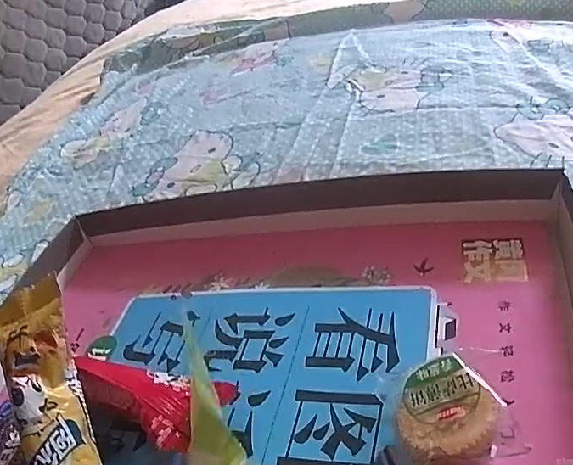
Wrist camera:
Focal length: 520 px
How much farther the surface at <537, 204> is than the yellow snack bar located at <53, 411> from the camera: 3.1 inches.
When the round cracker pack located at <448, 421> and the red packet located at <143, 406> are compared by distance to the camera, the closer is the round cracker pack.
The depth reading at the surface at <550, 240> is 9.1 inches.
